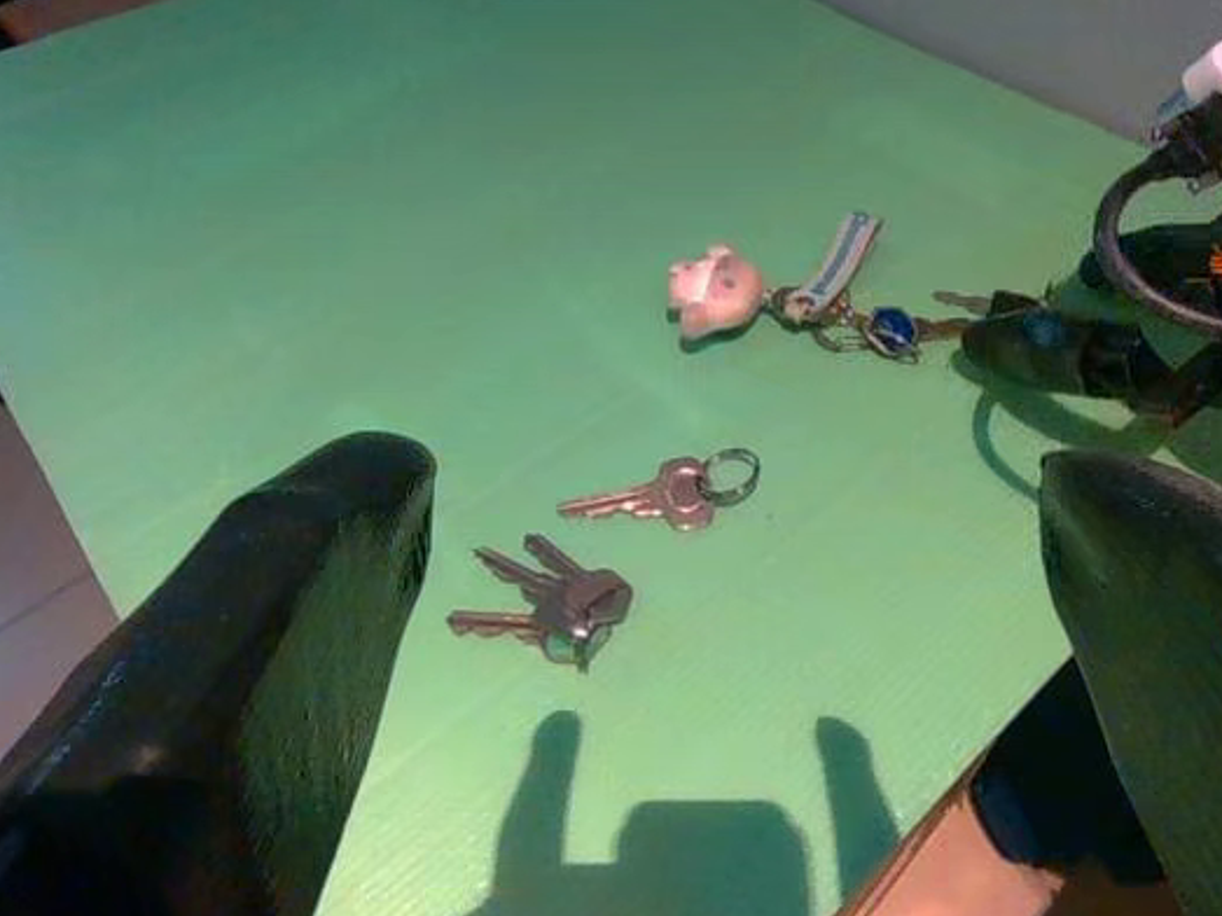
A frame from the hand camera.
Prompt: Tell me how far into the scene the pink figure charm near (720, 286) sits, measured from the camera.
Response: 36.0 cm.

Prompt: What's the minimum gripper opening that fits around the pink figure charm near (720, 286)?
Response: 3.7 cm.

